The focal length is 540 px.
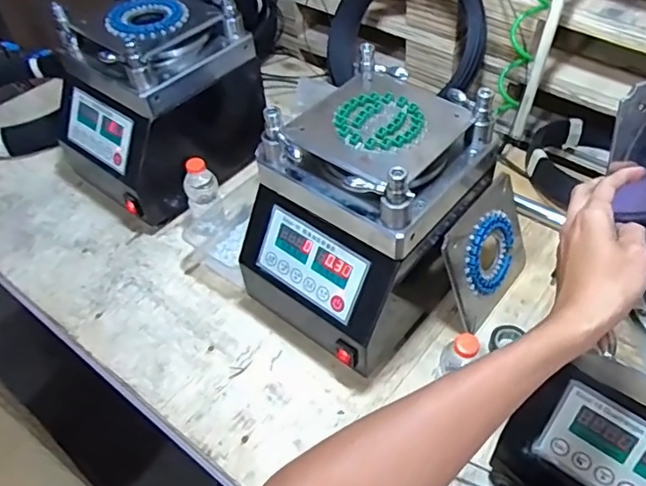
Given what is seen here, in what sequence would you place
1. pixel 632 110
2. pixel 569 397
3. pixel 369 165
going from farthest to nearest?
pixel 369 165 > pixel 569 397 > pixel 632 110

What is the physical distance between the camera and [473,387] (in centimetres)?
36.3

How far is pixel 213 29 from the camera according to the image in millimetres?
859

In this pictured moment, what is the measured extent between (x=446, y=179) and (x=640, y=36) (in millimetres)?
512

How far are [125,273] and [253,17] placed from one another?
0.66m

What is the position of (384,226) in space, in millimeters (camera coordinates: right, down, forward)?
(67, -17, 583)

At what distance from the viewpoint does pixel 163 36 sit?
2.726 feet

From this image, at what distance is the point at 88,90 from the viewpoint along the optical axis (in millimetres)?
901

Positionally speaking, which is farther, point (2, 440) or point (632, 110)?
point (2, 440)

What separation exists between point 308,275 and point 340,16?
66.6cm

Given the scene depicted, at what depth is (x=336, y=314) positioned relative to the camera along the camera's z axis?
2.143 feet

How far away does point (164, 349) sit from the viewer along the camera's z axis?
2.570 feet

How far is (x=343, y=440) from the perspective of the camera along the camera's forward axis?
0.35 meters

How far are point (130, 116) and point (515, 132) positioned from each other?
67.2 centimetres

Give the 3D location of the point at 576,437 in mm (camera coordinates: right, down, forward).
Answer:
(244, 186, 501)

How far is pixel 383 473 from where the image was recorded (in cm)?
33.1

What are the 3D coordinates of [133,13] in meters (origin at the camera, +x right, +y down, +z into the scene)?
(-0.289, -0.352, 0.866)

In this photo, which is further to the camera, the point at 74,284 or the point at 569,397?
the point at 74,284

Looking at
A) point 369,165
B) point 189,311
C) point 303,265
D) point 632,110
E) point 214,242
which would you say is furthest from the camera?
point 214,242

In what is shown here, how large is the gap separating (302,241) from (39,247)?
516 mm

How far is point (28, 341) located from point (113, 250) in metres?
1.14

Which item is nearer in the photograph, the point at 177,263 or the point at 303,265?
the point at 303,265

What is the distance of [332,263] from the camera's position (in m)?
0.65
